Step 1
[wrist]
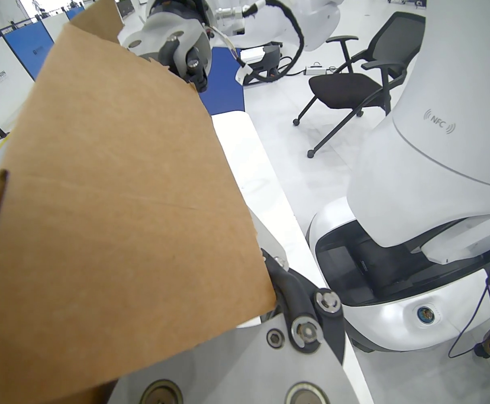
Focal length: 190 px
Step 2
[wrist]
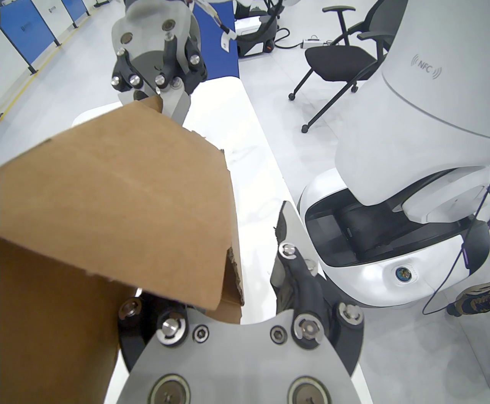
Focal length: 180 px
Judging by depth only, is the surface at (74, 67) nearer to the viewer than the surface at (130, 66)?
No
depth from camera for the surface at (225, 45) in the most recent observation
Around 0.20 m.
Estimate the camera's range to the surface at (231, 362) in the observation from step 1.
Roughly 0.05 m.
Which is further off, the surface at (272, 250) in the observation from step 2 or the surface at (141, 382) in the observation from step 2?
The surface at (272, 250) in the observation from step 2, I'd say.
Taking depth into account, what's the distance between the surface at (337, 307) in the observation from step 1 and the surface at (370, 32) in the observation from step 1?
About 4.78 m.
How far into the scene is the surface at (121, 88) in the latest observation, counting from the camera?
Roughly 0.15 m from the viewpoint.
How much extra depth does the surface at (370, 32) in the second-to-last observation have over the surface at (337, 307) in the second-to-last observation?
Looks like 3.11 m.
